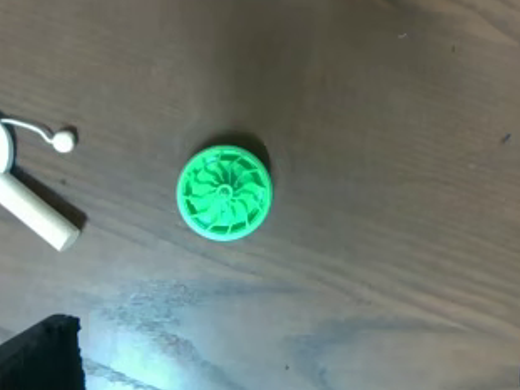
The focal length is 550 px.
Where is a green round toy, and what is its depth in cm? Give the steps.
Pixel: (226, 183)
Opposite edges: (224, 146), (224, 240)
Size in the image = 240 - 146 = 94 px
Real size: about 5.1 cm
Depth = focal length * real size / size in the image = 550 * 5.1 / 94 = 29.8 cm
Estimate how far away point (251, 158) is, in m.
0.301
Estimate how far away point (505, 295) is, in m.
0.338
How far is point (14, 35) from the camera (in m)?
0.313
